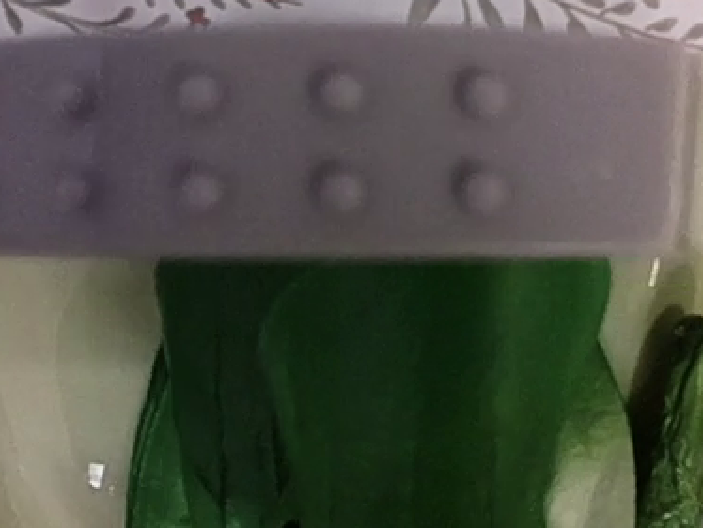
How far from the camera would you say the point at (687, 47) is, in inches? 4.1 inches
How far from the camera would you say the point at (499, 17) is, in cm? 10.3 centimeters
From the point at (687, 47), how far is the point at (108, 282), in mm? 118 millimeters
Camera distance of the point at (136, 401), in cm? 12.2 centimeters
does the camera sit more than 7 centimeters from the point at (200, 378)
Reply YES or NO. YES
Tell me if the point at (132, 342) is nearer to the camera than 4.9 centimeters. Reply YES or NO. NO
